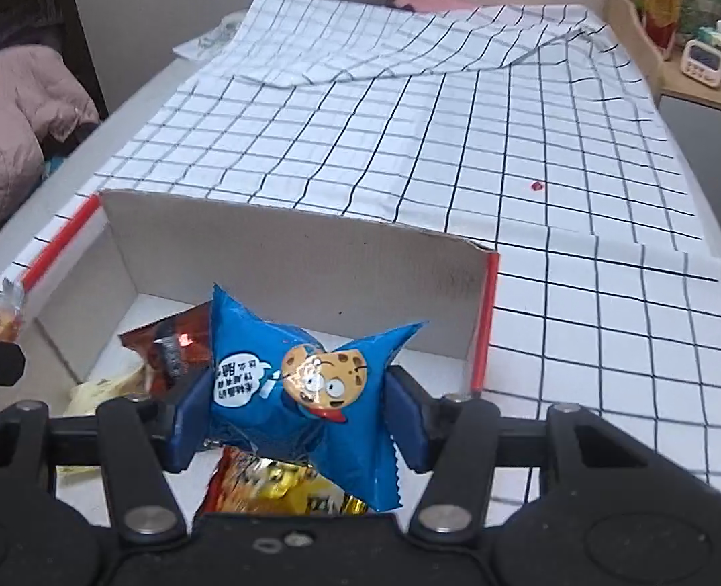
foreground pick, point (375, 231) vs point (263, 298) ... point (375, 231)
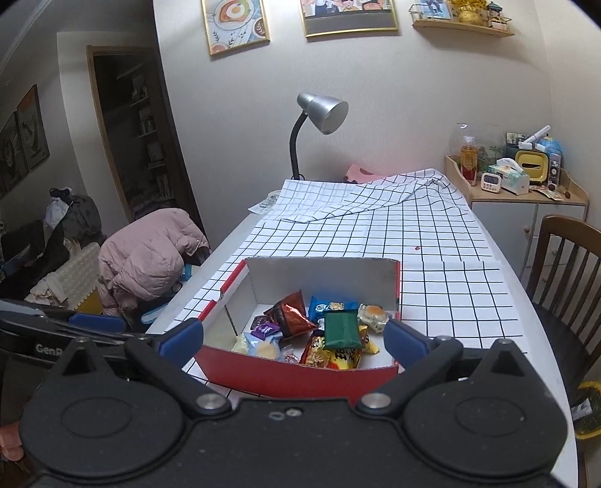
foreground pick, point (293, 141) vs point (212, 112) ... point (293, 141)
